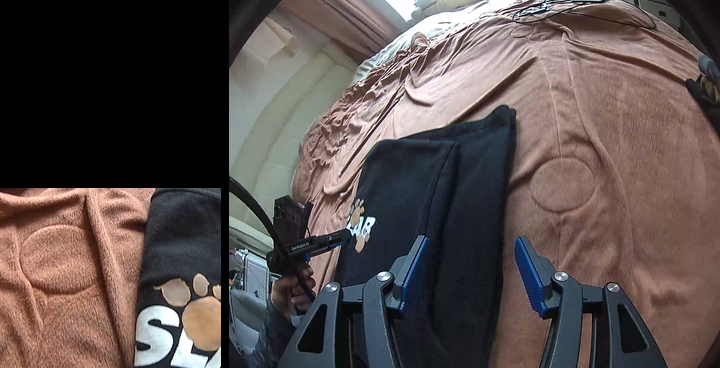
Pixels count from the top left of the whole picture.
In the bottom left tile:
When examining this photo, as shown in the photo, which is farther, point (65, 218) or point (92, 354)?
point (65, 218)

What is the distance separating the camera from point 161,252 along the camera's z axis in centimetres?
13.2

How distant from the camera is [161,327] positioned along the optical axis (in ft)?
0.355

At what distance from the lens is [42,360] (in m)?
0.099

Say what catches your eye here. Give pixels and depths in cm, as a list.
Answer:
- brown blanket (9, 253): 11.8 cm
- small black garment (220, 259): 14.3 cm

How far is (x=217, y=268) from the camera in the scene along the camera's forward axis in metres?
0.137

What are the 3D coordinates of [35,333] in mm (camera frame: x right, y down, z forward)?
(-40, 26, 104)

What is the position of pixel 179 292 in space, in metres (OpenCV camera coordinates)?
(0.040, 0.008, 0.119)

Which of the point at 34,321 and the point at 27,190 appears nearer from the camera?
the point at 34,321

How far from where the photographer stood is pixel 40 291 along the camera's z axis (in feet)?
0.380

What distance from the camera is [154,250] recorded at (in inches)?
5.27

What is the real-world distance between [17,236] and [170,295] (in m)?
0.103

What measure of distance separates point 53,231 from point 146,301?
0.075 m

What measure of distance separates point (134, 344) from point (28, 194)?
0.427 feet

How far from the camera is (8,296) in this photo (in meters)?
0.108

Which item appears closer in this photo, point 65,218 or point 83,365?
point 83,365

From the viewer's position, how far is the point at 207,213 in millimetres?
156
